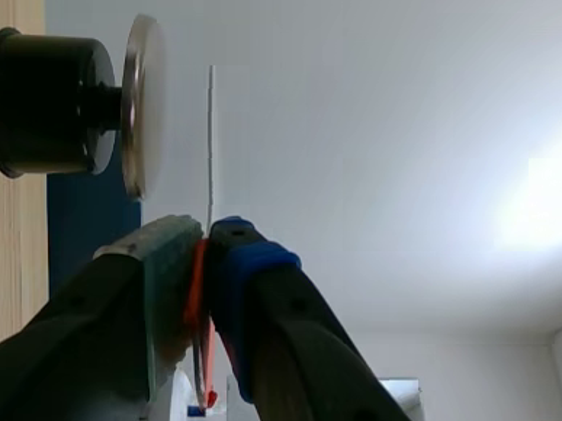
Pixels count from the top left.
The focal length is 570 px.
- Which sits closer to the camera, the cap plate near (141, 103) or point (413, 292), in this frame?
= cap plate near (141, 103)
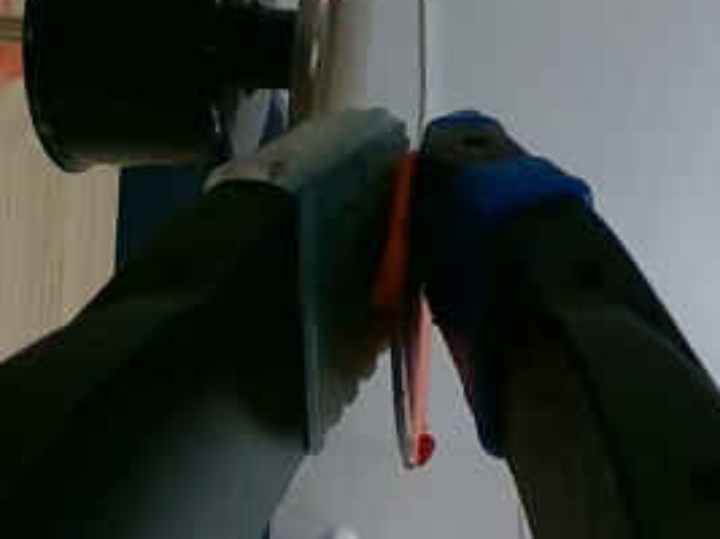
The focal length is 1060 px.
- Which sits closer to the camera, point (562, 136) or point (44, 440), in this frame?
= point (44, 440)
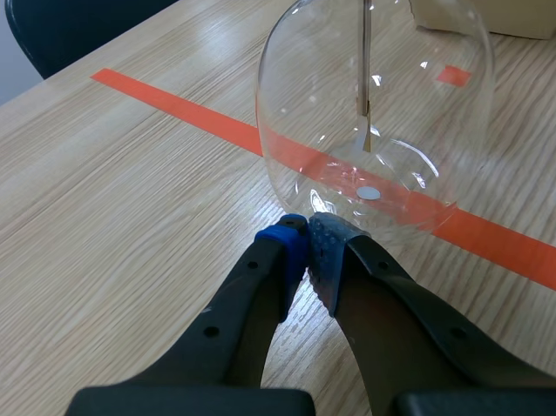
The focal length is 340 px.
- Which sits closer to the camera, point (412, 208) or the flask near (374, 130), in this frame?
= point (412, 208)
